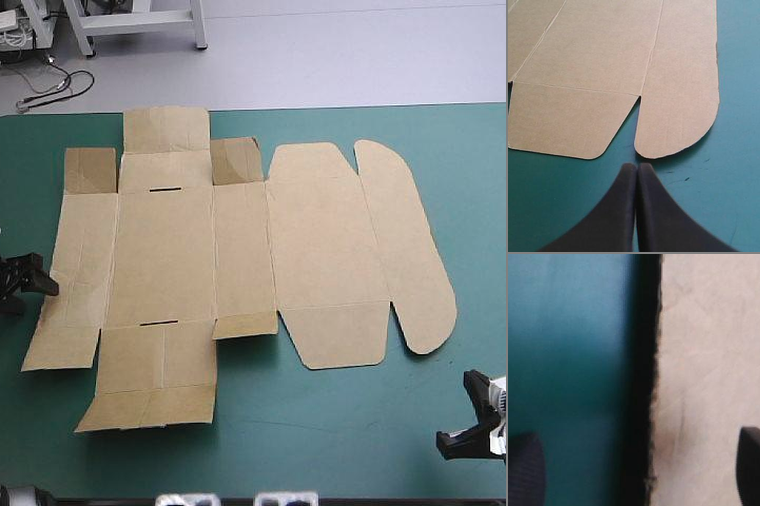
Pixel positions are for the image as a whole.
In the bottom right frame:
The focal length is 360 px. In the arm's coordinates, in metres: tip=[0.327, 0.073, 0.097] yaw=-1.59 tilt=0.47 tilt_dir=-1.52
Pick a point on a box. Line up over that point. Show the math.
Box: at (755, 338)
Where the gripper would land: (612, 430)
Error right in the picture ≈ 0.071 m
Error up in the picture ≈ 0.025 m
Picture right, in the arm's axes = (cos(yaw), sin(yaw)) = (cos(-1.59), sin(-1.59)) = (-0.019, -1.000)
Picture up, in the arm's axes = (-sin(yaw), cos(yaw)) = (1.000, -0.019)
Move = error right × picture right + error up × picture up = 0.071 × (-0.019, -1.000) + 0.025 × (1.000, -0.019) = (0.024, -0.071) m
New position = tip + move = (0.327, 0.073) + (0.024, -0.071) = (0.351, 0.002) m
Length of the move = √(0.024² + (-0.071)²) = 0.075 m
Lined up before moving (within 0.02 m)? 0.075 ≥ 0.02, so no
